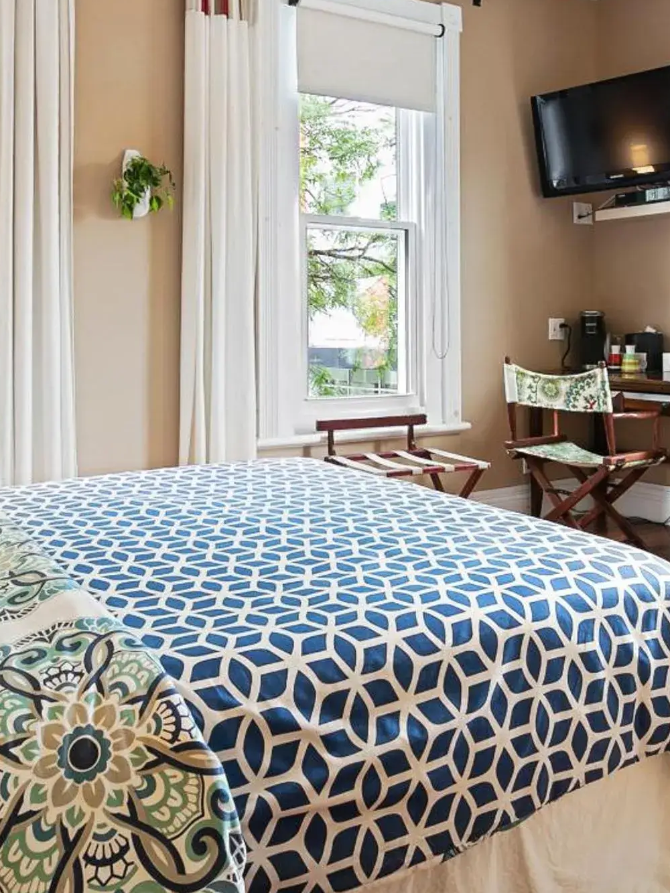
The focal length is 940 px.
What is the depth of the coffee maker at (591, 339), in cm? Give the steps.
Opposite edges: (592, 310), (592, 367)
Actual size ≈ 30.3 cm
Size in the image = 367 - 310 = 57 px
Depth = focal length · actual size / size in the image = 940 · 30.3 / 57 = 499.7 cm
